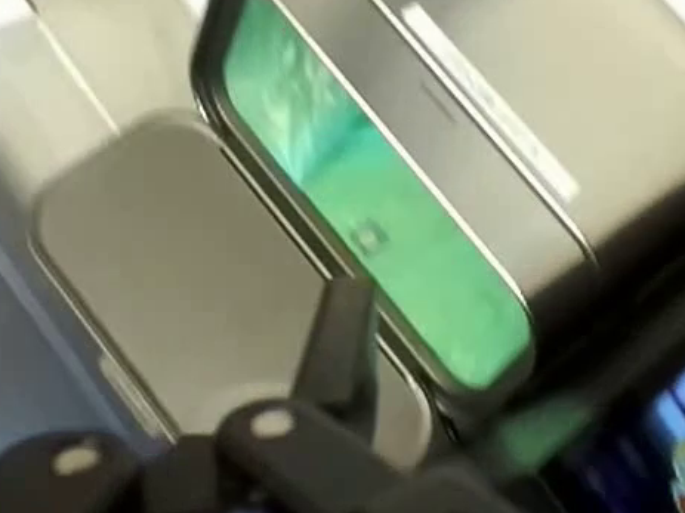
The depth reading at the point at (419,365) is 53.9 centimetres.
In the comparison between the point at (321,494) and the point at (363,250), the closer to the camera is the point at (321,494).
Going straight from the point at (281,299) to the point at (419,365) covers 9.2 centimetres.
